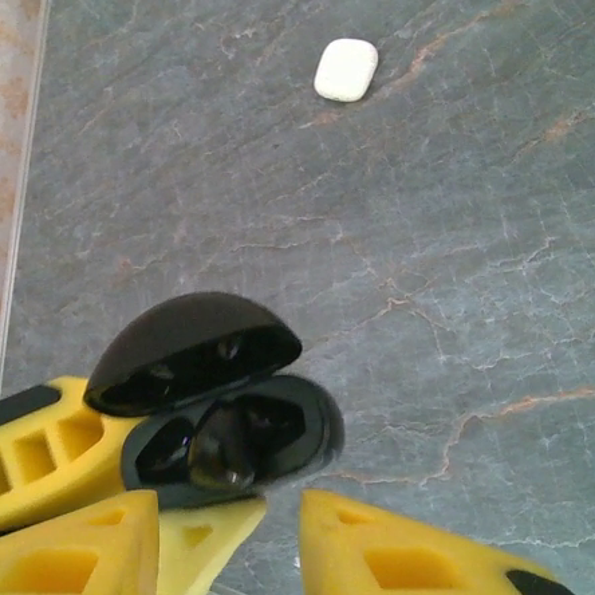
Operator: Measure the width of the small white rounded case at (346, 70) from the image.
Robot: 4.4 centimeters
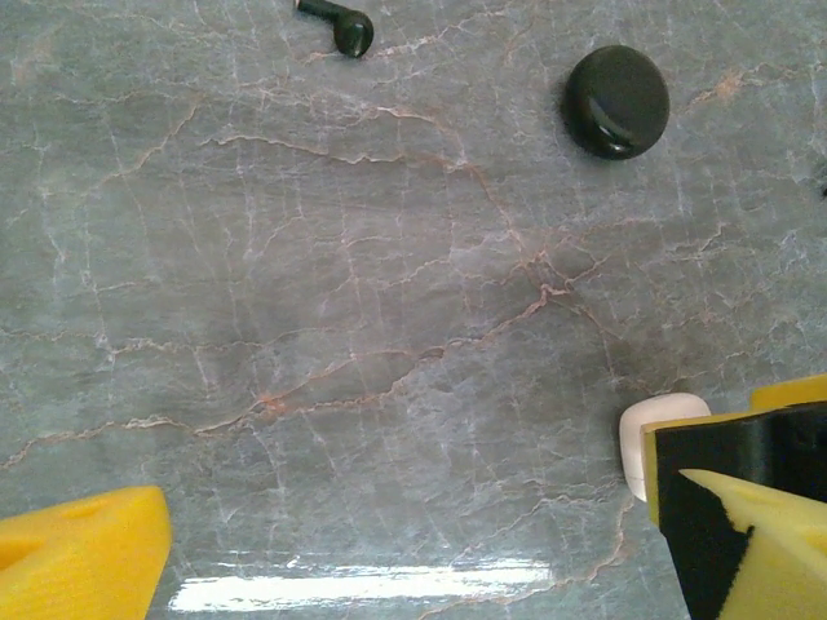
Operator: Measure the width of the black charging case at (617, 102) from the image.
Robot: 4.9 centimeters
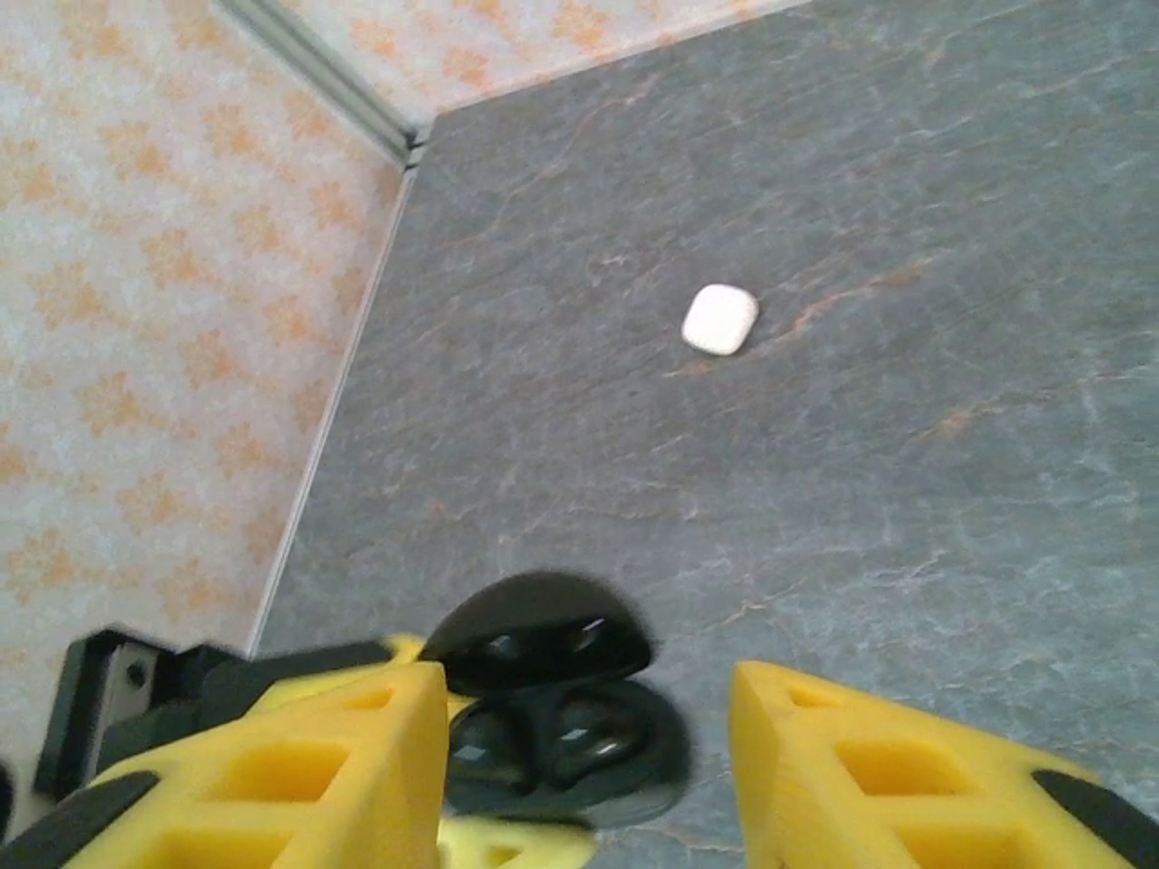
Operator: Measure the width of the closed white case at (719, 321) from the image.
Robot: 4.6 centimeters
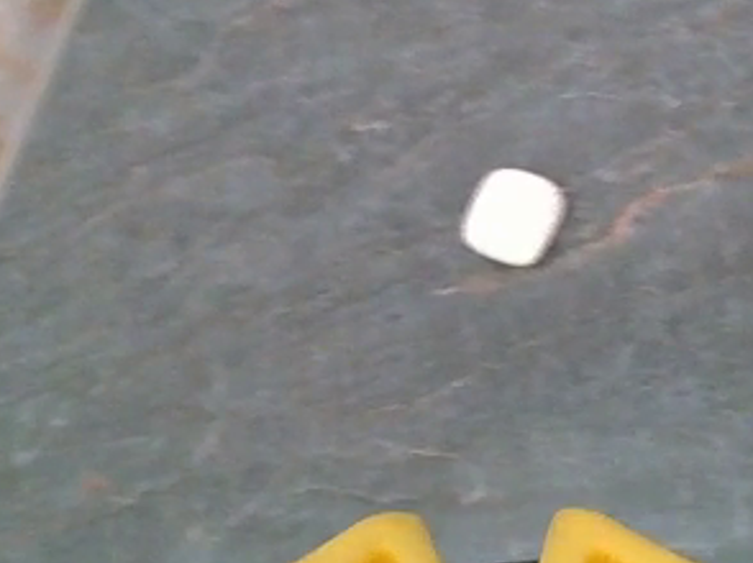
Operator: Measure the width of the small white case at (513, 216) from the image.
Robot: 4.8 centimeters
